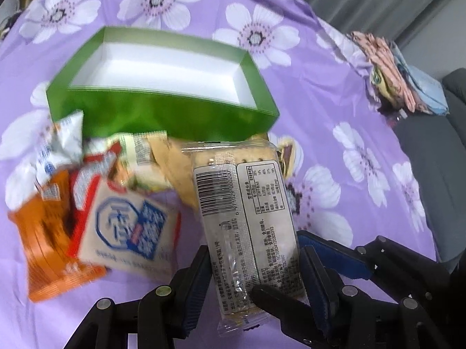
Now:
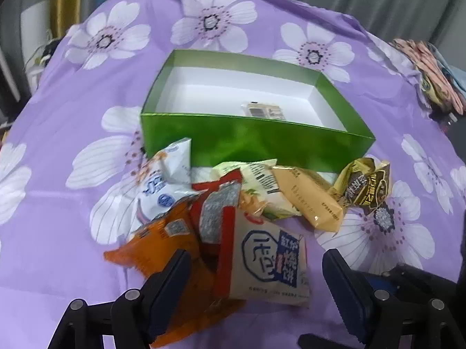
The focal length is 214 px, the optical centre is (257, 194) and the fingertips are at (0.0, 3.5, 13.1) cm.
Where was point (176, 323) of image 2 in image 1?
[44, 281]
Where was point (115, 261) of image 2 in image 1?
[14, 221]
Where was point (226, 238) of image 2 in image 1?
[87, 205]
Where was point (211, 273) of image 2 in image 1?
[67, 236]
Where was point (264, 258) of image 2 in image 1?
[120, 227]
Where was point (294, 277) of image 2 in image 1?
[153, 250]
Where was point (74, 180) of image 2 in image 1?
[0, 151]
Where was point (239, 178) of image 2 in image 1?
[117, 149]
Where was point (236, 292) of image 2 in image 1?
[86, 256]
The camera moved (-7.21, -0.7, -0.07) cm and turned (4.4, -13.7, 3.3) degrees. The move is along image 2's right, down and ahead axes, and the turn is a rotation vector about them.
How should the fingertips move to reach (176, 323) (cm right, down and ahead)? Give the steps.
Match in image 1: (44, 281)
Lens distortion: too large to triangulate
Depth by eye ≈ 11.7 cm
Right of the camera ≈ -5.4 cm
Down from the camera ≈ 8.6 cm
Offset = (right, down, depth) - fingertips = (-5.4, 8.6, 11.7) - (0.0, 3.5, 13.1) = (-5.4, 5.1, -1.4) cm
Between the fingers? no
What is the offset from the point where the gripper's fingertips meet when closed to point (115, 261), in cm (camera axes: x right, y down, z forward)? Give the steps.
Match in image 1: (14, 221)
Lens distortion: too large to triangulate
Depth by eye ≈ 12.5 cm
Right of the camera ≈ -10.3 cm
Down from the camera ≈ 4.9 cm
Offset = (right, down, depth) - fingertips = (-10.3, 4.9, 12.5) - (0.0, 3.5, 13.1) = (-10.3, 1.4, -0.6) cm
Between the fingers? no
